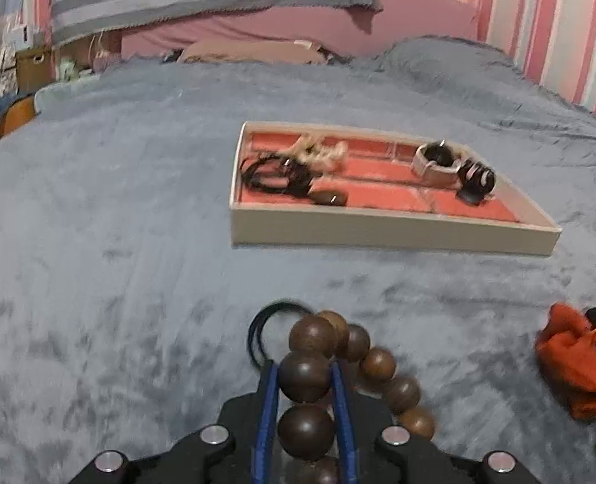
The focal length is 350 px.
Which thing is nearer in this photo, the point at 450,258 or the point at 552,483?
the point at 552,483

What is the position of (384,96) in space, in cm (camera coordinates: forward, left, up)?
(91.6, -24.0, 41.6)

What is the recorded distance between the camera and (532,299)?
246 millimetres

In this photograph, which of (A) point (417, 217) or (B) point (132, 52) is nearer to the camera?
(A) point (417, 217)

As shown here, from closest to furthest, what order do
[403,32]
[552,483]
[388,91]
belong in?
1. [552,483]
2. [388,91]
3. [403,32]

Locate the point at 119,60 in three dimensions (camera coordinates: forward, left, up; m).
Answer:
(1.470, 0.913, 0.963)

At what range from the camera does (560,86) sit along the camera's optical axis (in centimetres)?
115.4

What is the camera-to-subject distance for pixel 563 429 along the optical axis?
14.2 cm

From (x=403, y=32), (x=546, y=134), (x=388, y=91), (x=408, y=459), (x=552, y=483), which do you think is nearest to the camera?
(x=408, y=459)

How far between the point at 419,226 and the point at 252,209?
0.133 meters

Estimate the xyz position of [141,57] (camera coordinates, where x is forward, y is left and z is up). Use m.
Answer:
(1.483, 0.791, 0.963)

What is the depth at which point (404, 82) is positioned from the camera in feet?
4.207

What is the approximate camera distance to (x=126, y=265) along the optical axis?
239 mm

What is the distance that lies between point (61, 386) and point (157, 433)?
0.217ft

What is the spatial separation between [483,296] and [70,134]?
2.150ft

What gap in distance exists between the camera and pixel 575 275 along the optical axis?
285mm

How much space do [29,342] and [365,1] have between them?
1.865m

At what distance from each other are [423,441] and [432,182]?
40.1 centimetres

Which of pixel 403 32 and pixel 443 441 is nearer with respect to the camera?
pixel 443 441

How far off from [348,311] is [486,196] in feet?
1.014

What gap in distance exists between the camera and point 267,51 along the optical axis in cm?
148.1

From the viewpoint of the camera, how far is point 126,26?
4.621ft

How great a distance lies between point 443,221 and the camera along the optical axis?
0.271 metres
